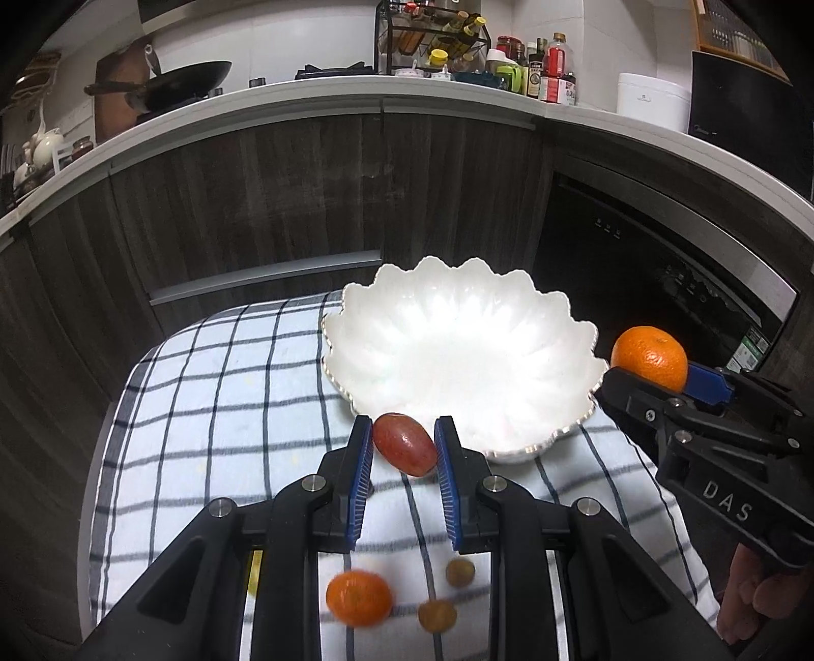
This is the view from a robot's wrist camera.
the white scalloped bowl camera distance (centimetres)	37.7
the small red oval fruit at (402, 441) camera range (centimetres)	11.3
